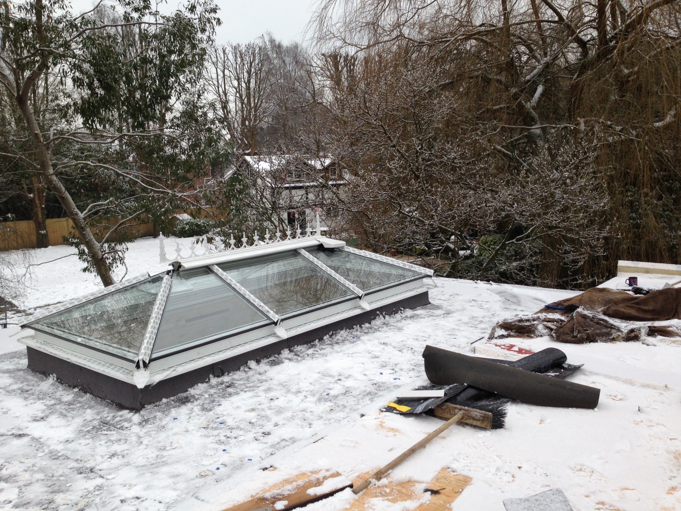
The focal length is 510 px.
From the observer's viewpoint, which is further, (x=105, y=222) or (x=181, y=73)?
(x=105, y=222)

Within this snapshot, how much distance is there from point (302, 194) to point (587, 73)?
6657 mm

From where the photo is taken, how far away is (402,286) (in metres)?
5.63

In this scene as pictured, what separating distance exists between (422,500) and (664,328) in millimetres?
3207

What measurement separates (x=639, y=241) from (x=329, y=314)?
5798 mm

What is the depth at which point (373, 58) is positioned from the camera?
972 cm

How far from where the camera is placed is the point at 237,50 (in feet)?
83.2

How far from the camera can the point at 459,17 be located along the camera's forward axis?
912 cm

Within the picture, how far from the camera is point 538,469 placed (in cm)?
238

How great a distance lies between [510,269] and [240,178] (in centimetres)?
532

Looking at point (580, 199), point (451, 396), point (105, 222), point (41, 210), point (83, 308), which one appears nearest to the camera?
point (451, 396)

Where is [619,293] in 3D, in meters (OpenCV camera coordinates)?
(2.82, 0.38, 5.13)

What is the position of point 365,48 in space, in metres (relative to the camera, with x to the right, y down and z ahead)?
(0.48, -3.93, 9.63)

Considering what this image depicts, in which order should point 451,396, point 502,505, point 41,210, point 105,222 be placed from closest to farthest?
point 502,505, point 451,396, point 105,222, point 41,210

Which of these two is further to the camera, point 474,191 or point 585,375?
point 474,191

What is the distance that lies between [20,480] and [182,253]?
13418mm

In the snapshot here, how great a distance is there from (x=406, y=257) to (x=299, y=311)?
7.05 metres

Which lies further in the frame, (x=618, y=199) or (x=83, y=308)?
(x=618, y=199)

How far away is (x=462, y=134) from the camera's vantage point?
930 cm

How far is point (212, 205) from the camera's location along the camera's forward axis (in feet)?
32.7

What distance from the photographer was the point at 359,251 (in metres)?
6.05

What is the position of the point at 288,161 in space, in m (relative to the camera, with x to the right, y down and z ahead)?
(-1.25, -2.24, 12.07)

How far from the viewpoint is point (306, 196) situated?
39.9 ft
